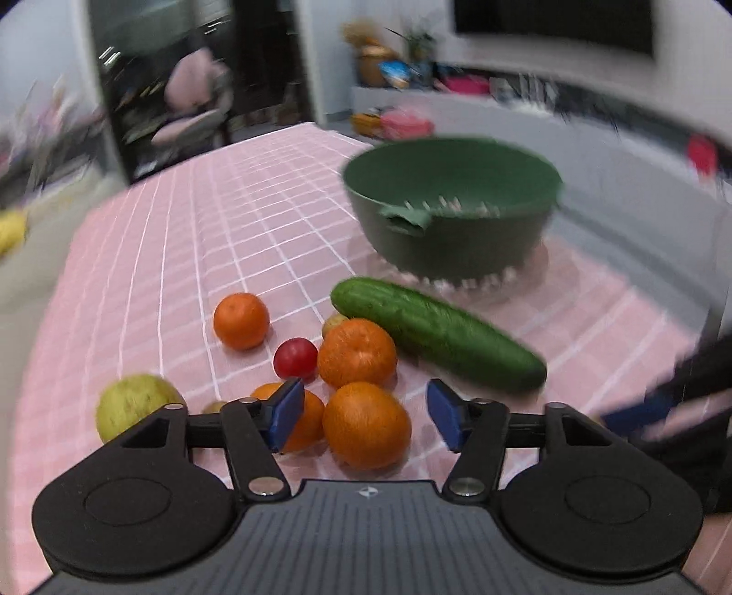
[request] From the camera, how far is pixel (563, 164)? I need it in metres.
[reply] 1.232 m
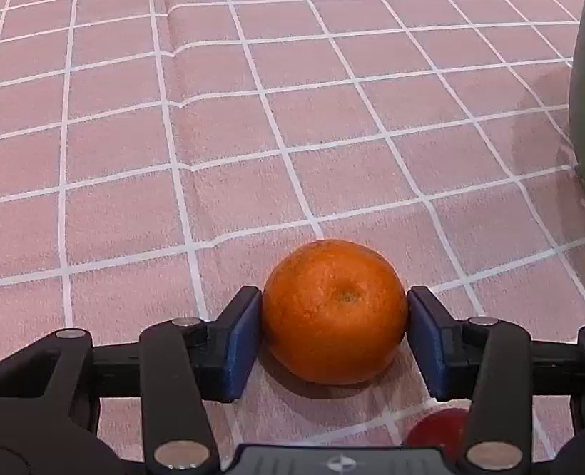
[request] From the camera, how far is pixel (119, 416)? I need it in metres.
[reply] 0.148 m
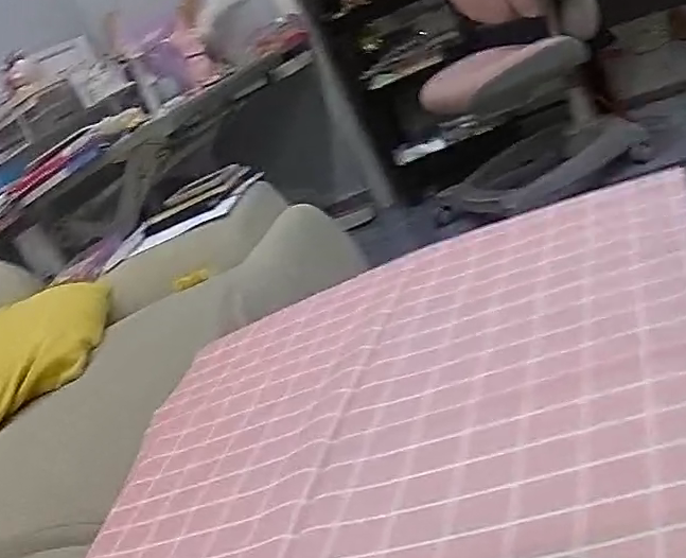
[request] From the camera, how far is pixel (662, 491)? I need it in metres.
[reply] 0.418 m
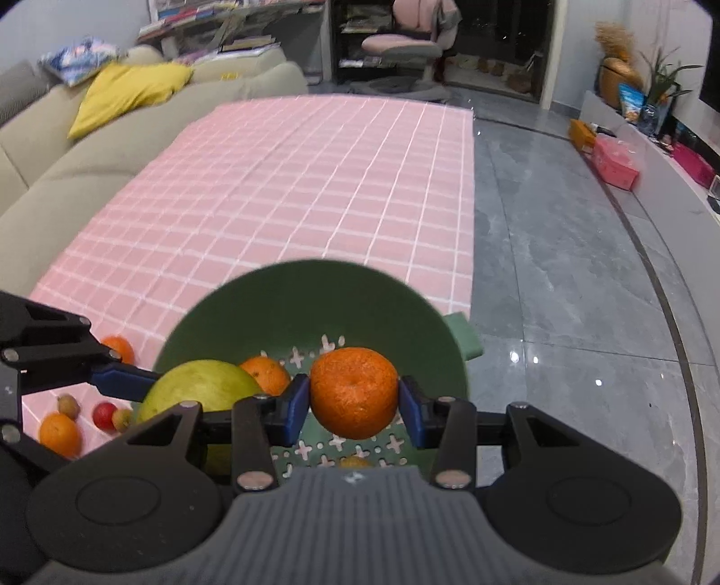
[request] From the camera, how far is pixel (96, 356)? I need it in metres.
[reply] 0.119 m
